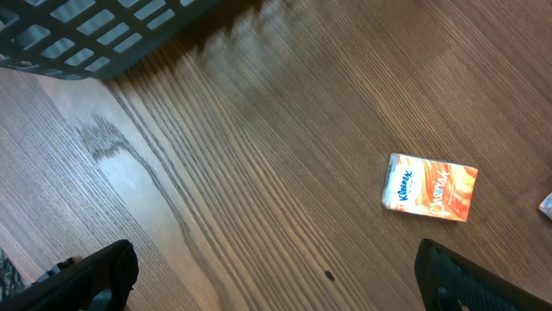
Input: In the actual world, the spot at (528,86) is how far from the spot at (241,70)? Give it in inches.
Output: roughly 11.4 in
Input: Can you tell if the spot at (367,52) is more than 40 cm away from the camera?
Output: no
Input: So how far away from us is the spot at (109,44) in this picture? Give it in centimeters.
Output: roughly 23.3 cm
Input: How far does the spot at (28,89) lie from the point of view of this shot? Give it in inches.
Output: roughly 11.9 in
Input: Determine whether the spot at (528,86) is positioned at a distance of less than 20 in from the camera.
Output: yes
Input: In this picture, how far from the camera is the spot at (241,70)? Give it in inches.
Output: roughly 11.5 in
